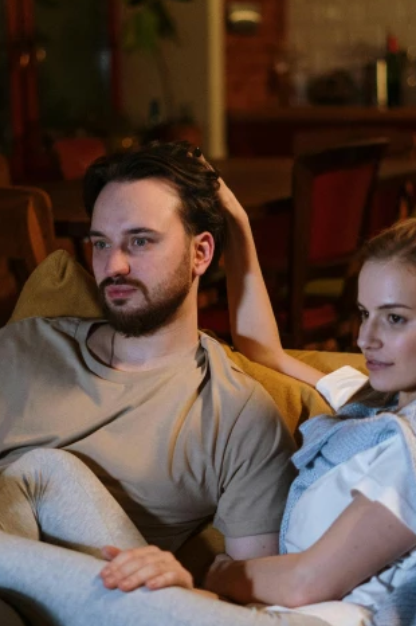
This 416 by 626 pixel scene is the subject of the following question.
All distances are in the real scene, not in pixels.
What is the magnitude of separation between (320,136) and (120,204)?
10.2 feet

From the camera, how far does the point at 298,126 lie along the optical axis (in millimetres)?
6230

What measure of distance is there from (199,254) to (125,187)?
0.53ft

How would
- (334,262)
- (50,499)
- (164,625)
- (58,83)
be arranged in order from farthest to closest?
(58,83)
(334,262)
(50,499)
(164,625)

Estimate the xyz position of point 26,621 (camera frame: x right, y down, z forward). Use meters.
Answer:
(-0.23, 0.40, 1.72)

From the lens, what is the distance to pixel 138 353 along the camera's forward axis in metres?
2.12

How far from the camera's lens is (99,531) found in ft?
6.11

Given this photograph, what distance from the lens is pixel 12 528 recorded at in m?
1.88

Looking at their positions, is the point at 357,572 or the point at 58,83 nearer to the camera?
the point at 357,572

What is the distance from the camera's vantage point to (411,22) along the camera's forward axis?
6489 mm

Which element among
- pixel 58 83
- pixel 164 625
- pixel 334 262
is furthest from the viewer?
pixel 58 83

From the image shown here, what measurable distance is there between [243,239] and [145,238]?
0.22 metres

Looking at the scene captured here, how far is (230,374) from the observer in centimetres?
206

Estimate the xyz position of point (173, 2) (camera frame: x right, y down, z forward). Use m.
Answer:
(-0.16, -1.48, 6.26)

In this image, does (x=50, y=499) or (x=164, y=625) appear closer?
(x=164, y=625)

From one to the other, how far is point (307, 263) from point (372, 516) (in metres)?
2.21

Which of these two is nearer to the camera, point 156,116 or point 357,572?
point 357,572

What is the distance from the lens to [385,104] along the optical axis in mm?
6342

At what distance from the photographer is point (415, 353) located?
178 cm

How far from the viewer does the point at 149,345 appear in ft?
6.92

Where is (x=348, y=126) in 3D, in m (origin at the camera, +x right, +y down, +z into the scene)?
(0.65, -0.86, 6.06)

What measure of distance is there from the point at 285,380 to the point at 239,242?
25cm

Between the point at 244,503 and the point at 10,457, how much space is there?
39cm
